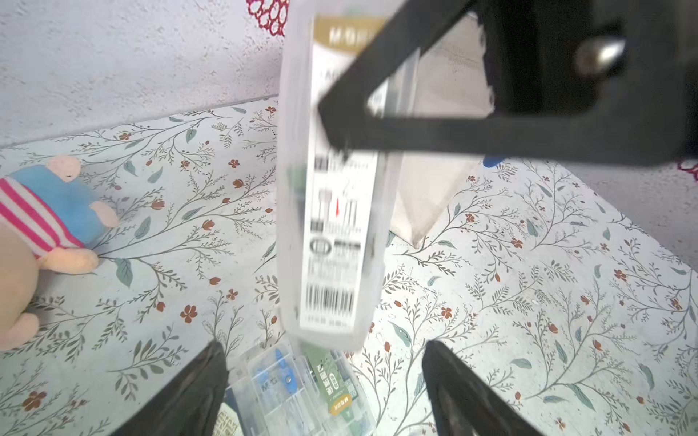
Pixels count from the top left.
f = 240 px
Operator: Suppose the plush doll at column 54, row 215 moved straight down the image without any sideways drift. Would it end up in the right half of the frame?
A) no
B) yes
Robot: A)
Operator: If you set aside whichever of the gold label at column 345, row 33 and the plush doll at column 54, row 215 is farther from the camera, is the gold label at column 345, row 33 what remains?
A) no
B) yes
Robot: B)
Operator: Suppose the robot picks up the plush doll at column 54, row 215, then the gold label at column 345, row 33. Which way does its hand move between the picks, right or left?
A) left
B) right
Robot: B)
